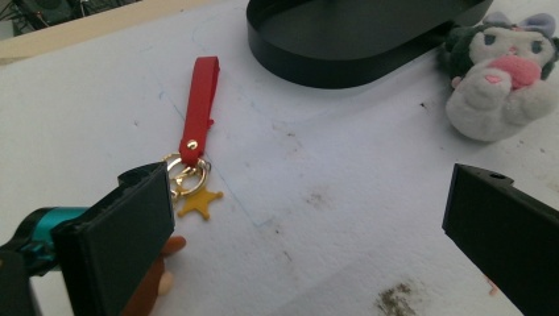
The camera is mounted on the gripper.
depth of the yellow star charm at (x=201, y=203)
A: 48 mm
B: 74 mm
C: 182 mm
D: 116 mm
C
depth of the spot at pixel (x=518, y=286)
A: 151 mm
B: 70 mm
B
depth of the tray at (x=356, y=40)
A: 578 mm
B: 66 mm
C: 136 mm
D: 281 mm
D
depth of the spot at pixel (x=414, y=128)
A: 220 mm
B: 54 mm
C: 109 mm
D: 444 mm
A
depth of the spot at pixel (x=430, y=178)
A: 196 mm
B: 124 mm
A
depth of the spot at pixel (x=442, y=16)
A: 308 mm
B: 542 mm
A
Range to the spot at pixel (x=367, y=299)?
A: 94 mm
B: 153 mm
B
